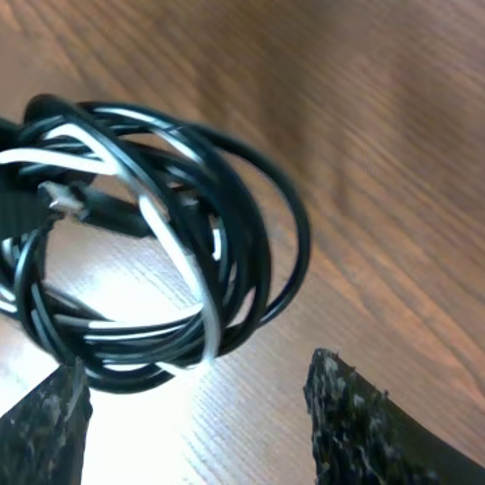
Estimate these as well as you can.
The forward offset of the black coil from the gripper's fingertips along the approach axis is 3.4 cm.
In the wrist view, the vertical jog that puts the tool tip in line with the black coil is 3.9 cm up.
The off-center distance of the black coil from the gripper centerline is 0.1 cm left.
